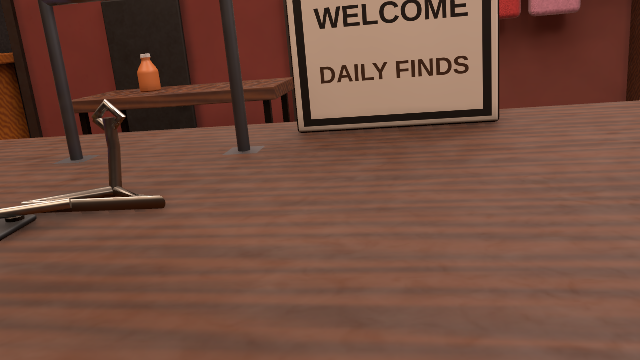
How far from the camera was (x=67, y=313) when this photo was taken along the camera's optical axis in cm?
41.1

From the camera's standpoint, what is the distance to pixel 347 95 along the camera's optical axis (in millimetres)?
1036

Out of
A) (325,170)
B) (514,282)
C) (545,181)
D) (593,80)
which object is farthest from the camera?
(593,80)

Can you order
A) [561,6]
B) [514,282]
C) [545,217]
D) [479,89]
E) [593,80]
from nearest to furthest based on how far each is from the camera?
[514,282], [545,217], [479,89], [561,6], [593,80]

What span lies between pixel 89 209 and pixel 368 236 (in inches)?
14.20

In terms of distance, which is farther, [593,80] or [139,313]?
[593,80]

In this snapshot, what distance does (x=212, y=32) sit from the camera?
10.352ft

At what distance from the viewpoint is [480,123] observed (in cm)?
101.4

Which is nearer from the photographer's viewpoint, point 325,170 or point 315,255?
point 315,255

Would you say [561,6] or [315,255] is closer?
[315,255]

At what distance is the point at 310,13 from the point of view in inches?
39.62

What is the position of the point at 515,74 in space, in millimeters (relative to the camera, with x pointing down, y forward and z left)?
(-824, 4299, -1527)

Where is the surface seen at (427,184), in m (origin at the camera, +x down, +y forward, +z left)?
(0.005, 0.659, -0.129)

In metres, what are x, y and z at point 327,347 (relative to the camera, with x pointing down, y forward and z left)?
(0.103, 0.337, -0.005)

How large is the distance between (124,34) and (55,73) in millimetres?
2421

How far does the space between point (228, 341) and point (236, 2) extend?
9.769ft

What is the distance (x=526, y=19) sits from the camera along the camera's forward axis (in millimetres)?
4181

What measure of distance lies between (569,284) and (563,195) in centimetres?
21.3

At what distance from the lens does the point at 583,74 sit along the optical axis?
4.225m

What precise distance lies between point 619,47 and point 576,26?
358 mm

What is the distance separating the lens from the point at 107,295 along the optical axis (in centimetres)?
43.6

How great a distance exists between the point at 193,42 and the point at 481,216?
2917mm

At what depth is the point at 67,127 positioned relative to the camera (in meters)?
0.988
